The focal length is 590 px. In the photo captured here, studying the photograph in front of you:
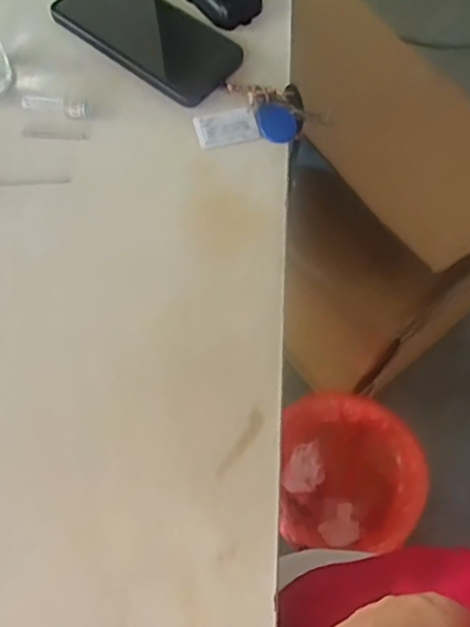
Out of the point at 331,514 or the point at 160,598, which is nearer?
the point at 160,598

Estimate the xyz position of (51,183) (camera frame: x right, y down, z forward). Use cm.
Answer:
(-14.2, -10.1, 46.4)

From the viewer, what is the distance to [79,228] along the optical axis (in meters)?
0.45

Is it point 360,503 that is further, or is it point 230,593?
point 360,503

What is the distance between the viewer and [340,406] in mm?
934

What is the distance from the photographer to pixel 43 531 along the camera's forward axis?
356 mm

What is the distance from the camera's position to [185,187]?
453 mm

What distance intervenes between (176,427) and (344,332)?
561mm

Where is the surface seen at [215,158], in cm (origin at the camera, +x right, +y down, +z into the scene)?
(-1.6, -12.2, 47.4)

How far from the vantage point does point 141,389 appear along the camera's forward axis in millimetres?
395

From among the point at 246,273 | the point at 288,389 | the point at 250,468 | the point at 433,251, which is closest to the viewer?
the point at 250,468

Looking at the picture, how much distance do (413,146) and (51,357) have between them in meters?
0.82

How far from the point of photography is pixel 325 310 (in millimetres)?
904

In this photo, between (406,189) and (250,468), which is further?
(406,189)

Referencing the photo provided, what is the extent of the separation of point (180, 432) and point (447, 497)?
0.84 meters

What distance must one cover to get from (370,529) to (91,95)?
760mm

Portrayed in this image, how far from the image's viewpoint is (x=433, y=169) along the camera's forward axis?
1018 mm

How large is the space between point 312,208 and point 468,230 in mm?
304

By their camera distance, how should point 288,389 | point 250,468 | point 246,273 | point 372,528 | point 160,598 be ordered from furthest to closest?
point 288,389 → point 372,528 → point 246,273 → point 250,468 → point 160,598

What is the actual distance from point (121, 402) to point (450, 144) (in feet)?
2.69

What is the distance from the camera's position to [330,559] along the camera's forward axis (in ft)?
1.54

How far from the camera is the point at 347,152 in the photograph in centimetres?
108.1

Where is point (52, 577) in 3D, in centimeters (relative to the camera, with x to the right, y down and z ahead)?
(-10.9, 15.8, 34.6)
